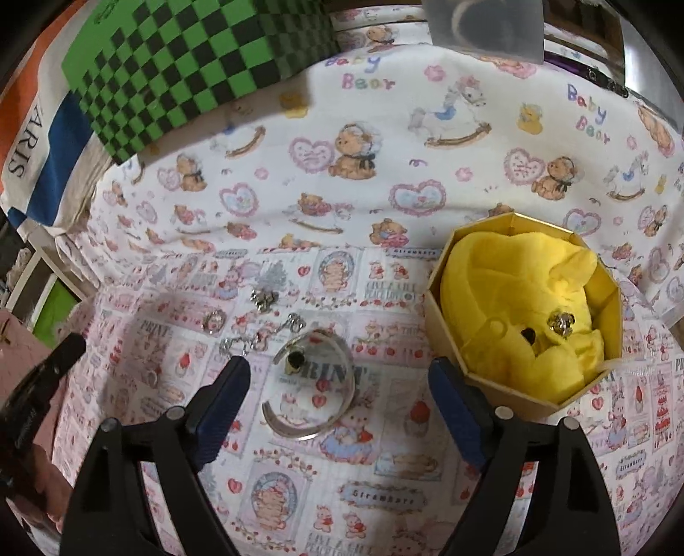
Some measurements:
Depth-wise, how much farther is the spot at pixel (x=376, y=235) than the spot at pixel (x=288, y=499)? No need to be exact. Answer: 9 cm.
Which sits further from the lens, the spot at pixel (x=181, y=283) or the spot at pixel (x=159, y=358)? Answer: The spot at pixel (x=181, y=283).
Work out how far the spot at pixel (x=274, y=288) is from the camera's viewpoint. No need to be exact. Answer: 20 cm.
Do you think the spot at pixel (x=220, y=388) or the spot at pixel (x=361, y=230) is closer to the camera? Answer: The spot at pixel (x=220, y=388).
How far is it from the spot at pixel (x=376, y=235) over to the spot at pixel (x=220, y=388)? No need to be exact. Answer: 15 cm.
